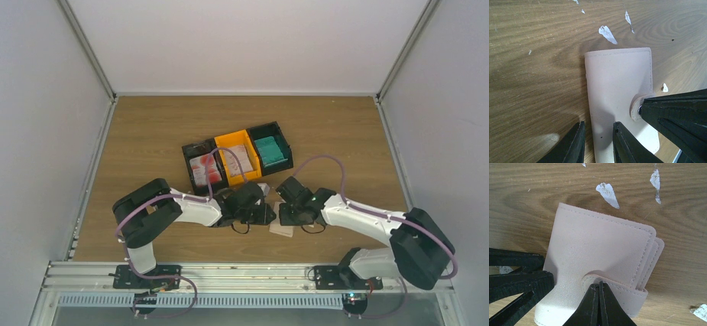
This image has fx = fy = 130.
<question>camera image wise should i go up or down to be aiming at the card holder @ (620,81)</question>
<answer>Up from the camera's view.</answer>
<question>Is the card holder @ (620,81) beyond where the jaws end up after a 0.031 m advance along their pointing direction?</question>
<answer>Nope.</answer>
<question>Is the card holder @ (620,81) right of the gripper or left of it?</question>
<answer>That's right.</answer>
